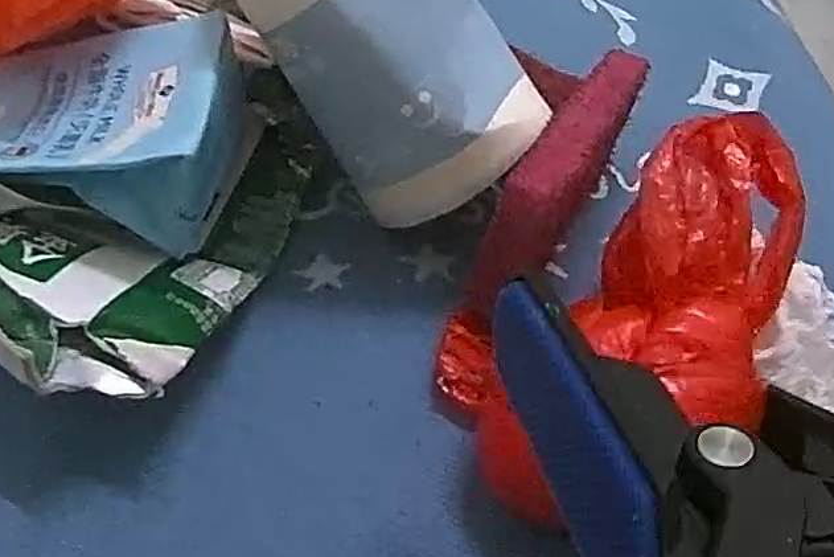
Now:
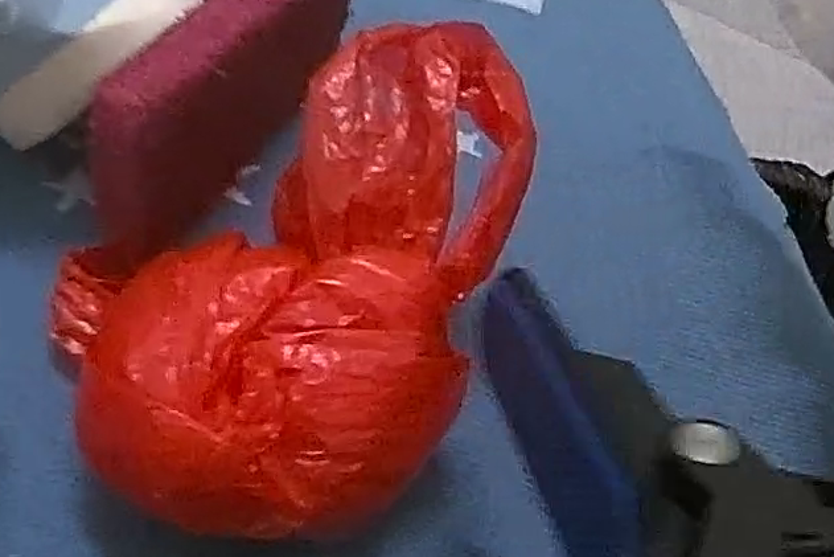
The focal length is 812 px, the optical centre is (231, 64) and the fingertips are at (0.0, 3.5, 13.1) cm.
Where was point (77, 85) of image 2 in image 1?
[475, 175]
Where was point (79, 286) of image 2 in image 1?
[464, 344]
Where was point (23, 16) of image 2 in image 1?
[443, 116]
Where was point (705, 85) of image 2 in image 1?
out of view
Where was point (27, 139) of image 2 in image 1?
[408, 219]
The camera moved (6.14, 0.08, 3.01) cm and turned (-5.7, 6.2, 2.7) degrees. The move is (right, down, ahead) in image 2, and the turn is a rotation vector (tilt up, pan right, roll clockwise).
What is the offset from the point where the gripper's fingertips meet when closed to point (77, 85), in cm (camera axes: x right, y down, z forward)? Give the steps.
In image 1: (475, 175)
Lens distortion: small
Without the rotation = (475, 175) rotated by (5.7, -6.2, -2.7) degrees = (383, 83)
Disparity in x = 383 − 77 = 306 px
Pixels from centre = 383 − 231 = 152 px
Depth = (focal length × move right − pixels from centre × move ahead) / disparity = (812 × 6.14 − 152 × 3.01) / 306 = (4985.68 − 457.52) / 306 = 4528.16 / 306 = 14.8 cm
Right of the camera = (x − centre x) × depth / focal length = (77 − 231) × 14.8 / 812 = -2.8 cm
Down from the camera = (y − centre y) × depth / focal length = (85 − 64) × 14.8 / 812 = 0.4 cm
From the fingertips = (right, down, depth) − fingertips = (-2.8, 0.4, 14.8) − (0.0, 3.5, 13.1) = (-2.8, -3.1, 1.7) cm
Is that point where the fingertips would close? no
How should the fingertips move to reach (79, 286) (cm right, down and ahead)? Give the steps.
In image 1: (464, 344)
Lens distortion: too large to triangulate
Depth by eye ≈ 14.1 cm
Right of the camera ≈ -2.7 cm
Down from the camera ≈ 4.0 cm
From the fingertips = (right, down, depth) − fingertips = (-2.7, 4.0, 14.1) − (0.0, 3.5, 13.1) = (-2.7, 0.5, 1.0) cm
Is that point where the fingertips would close? maybe
